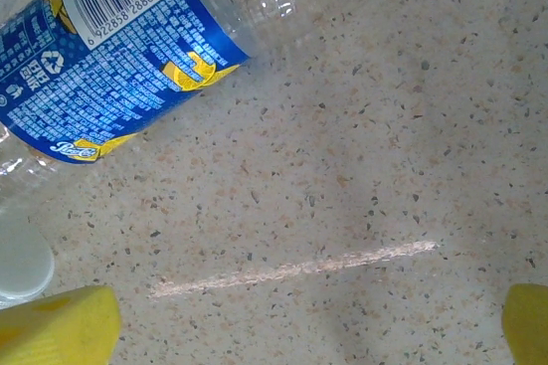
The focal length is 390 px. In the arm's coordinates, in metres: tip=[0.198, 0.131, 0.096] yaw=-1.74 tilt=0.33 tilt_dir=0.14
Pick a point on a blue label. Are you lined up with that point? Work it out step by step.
Blue label: at (119, 42)
Spot straight below the gripper: (328, 207)
Gap right in the picture: about -0.059 m
Gap up in the picture: about 0.066 m
Picture right, in the arm's axes = (cos(yaw), sin(yaw)) = (cos(-1.74), sin(-1.74)) = (-0.168, -0.986)
Picture up, in the arm's axes = (-sin(yaw), cos(yaw)) = (0.986, -0.168)
Move = gap right * picture right + gap up * picture up = -0.059 * (-0.168, -0.986) + 0.066 * (0.986, -0.168) = (0.075, 0.047) m
Target = tip + move = (0.198, 0.131) + (0.075, 0.047) = (0.273, 0.178) m
Distance to move = sqrt(0.075^2 + 0.047^2) = 0.089 m
Lined up (within 0.02 m)? 0.089 >= 0.02, so no
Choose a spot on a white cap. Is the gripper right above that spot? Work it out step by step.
White cap: at (18, 255)
Spot straight below the gripper: (328, 207)
Gap right in the picture: about -0.161 m
Gap up in the picture: about -0.028 m
Picture right, in the arm's axes = (cos(yaw), sin(yaw)) = (cos(-1.74), sin(-1.74)) = (-0.168, -0.986)
Picture up, in the arm's axes = (-sin(yaw), cos(yaw)) = (0.986, -0.168)
Move = gap right * picture right + gap up * picture up = -0.161 * (-0.168, -0.986) + (-0.028) * (0.986, -0.168) = (-0.001, 0.163) m
Target = tip + move = (0.198, 0.131) + (-0.001, 0.163) = (0.197, 0.294) m
Distance to move = sqrt((-0.001)^2 + 0.163^2) = 0.163 m
Lined up (within 0.02 m)? 0.163 >= 0.02, so no
